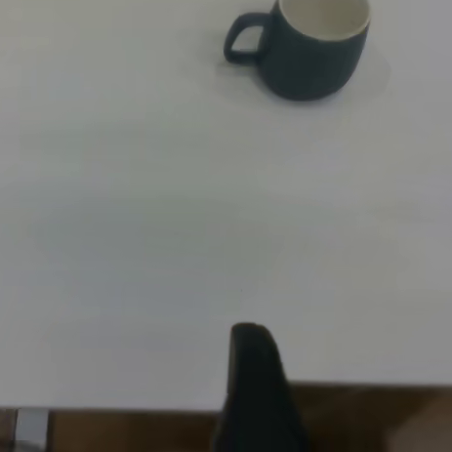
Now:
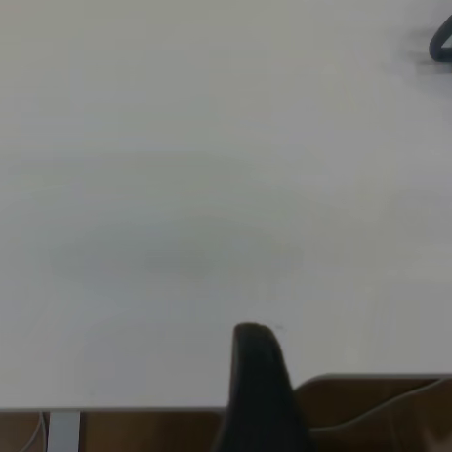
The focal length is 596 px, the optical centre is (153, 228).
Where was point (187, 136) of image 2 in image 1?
[162, 142]
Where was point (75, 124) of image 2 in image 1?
[50, 124]
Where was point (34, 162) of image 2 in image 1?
[7, 162]
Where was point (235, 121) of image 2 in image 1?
[210, 129]
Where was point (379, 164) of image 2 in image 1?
[347, 179]
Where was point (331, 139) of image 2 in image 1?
[303, 152]
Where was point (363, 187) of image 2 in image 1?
[331, 202]
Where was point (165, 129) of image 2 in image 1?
[140, 134]
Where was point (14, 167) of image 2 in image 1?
out of view
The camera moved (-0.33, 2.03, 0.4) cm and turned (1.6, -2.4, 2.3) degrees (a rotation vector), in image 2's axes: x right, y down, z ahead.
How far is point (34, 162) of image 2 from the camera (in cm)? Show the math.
In image 1: (7, 162)
Lens distortion: small
Without the rotation = (7, 162) rotated by (-1.6, 2.4, -2.3) degrees = (31, 185)
Shift in y = 185 - 162 = 23 px
Pixels from centre = 185 - 228 = -43 px
Depth = (focal length × move down - pixels from centre × move ahead) / shift = (596 × 2.03 - (-43) × 0.4) / 23 = (1209.88 - (-17.2)) / 23 = 1227.08 / 23 = 53.4 cm
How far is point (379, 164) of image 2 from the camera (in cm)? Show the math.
In image 1: (347, 179)
Lens distortion: small
Without the rotation = (347, 179) rotated by (-1.6, 2.4, -2.3) degrees = (373, 187)
Shift in y = 187 - 164 = 23 px
Pixels from centre = 187 - 228 = -41 px
Depth = (focal length × move down - pixels from centre × move ahead) / shift = (596 × 2.03 - (-41) × 0.4) / 23 = (1209.88 - (-16.4)) / 23 = 1226.28 / 23 = 53.3 cm
